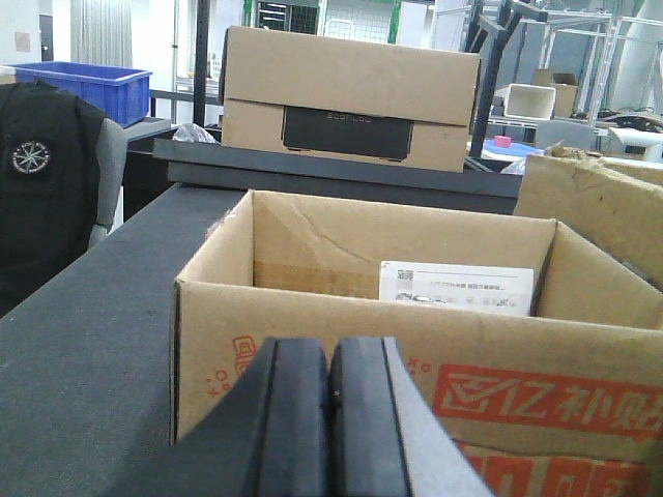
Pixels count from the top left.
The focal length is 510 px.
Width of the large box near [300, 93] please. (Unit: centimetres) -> The large box near [300, 93] is roughly 21.6 cm across.
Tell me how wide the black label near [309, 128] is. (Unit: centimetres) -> The breadth of the black label near [309, 128] is about 7.4 cm.
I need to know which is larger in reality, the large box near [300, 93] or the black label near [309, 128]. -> The bigger of the two, the large box near [300, 93] or the black label near [309, 128], is the large box.
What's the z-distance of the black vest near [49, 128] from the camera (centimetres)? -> The black vest near [49, 128] sits 107.9 cm from the camera.
